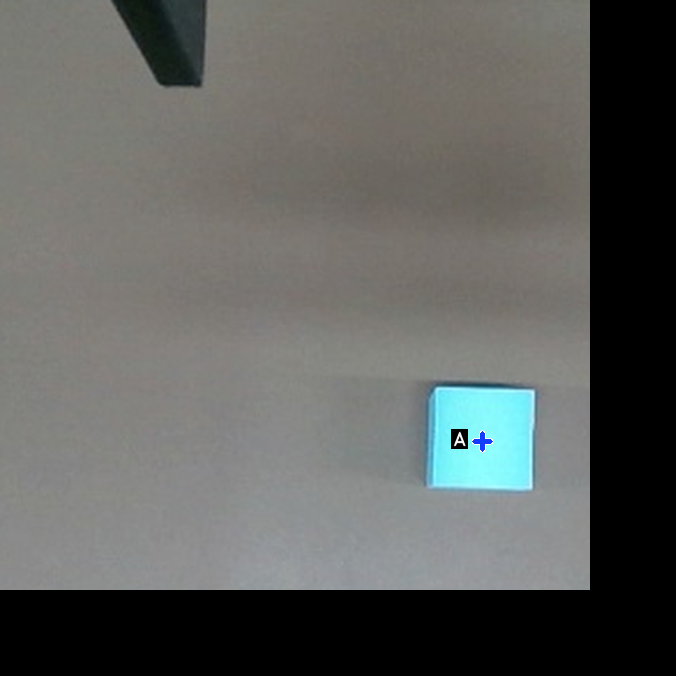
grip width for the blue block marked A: 2.5 inches
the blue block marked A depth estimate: 21.4 inches
